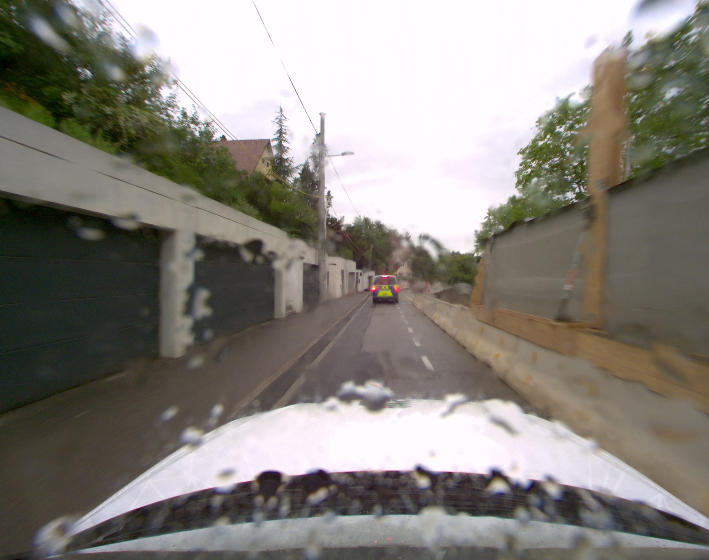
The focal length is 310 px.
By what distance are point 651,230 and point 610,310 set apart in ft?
3.04

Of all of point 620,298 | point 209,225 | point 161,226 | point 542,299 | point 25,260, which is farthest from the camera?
point 209,225

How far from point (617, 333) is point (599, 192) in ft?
5.60

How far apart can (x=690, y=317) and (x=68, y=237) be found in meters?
6.59

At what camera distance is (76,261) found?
435cm

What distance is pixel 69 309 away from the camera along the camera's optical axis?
427 cm

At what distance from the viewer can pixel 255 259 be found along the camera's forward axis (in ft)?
32.5

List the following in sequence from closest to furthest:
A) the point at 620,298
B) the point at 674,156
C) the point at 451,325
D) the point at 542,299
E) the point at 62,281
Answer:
1. the point at 674,156
2. the point at 620,298
3. the point at 62,281
4. the point at 542,299
5. the point at 451,325

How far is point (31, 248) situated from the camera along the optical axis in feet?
12.5

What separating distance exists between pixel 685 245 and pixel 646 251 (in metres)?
0.39

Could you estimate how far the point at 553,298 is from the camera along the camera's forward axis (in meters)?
4.24

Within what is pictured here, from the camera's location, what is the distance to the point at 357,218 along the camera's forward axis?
167 feet

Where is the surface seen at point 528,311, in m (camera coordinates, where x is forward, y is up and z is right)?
(4.70, -0.49, 2.76)

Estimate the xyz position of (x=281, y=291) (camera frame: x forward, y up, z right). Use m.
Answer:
(11.58, -0.42, -2.57)

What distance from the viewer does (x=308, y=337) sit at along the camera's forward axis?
26.8 feet

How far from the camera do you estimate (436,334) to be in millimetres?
8521

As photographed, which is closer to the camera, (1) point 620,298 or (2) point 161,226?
(1) point 620,298

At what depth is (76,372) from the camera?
171 inches

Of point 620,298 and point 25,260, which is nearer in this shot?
point 620,298

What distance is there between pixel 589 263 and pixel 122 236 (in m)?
6.44

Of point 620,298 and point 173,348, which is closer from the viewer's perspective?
point 620,298

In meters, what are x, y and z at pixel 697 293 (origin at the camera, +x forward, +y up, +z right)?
(2.23, -0.10, 2.69)

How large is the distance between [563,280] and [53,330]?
6510 millimetres
